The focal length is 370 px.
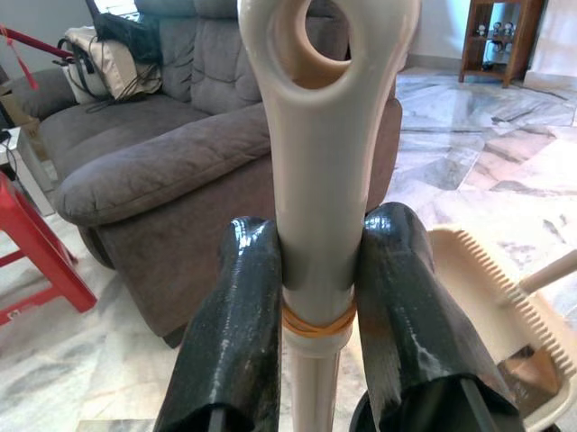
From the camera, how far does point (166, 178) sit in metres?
0.73

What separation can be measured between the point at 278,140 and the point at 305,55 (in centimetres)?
1.6

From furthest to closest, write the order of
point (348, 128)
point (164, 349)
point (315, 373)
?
point (164, 349)
point (315, 373)
point (348, 128)

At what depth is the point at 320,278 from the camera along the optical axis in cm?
9.0

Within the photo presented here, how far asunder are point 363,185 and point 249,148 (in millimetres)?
770

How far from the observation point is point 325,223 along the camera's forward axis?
0.08 meters

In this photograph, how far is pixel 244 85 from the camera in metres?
1.03

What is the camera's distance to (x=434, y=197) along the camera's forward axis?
4.541ft

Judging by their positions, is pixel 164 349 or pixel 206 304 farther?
pixel 164 349

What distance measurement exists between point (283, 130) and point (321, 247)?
0.03 metres

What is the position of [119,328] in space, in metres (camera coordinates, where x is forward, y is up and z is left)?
(1.081, -0.341, 0.497)

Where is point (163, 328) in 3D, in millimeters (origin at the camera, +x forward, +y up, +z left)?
(900, -286, 306)

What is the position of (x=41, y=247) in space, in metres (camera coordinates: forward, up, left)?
(1.022, -0.098, 0.684)

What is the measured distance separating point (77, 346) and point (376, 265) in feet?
3.96

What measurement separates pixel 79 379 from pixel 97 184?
587 millimetres

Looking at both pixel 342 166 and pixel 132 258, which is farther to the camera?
pixel 132 258

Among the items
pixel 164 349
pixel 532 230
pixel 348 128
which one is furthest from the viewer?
pixel 532 230

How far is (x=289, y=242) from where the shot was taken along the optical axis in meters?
0.09

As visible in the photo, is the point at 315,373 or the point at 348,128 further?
the point at 315,373

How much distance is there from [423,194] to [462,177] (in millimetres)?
203

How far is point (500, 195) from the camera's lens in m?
1.34

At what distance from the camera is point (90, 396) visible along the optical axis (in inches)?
35.98

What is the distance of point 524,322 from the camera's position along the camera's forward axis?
40.0cm
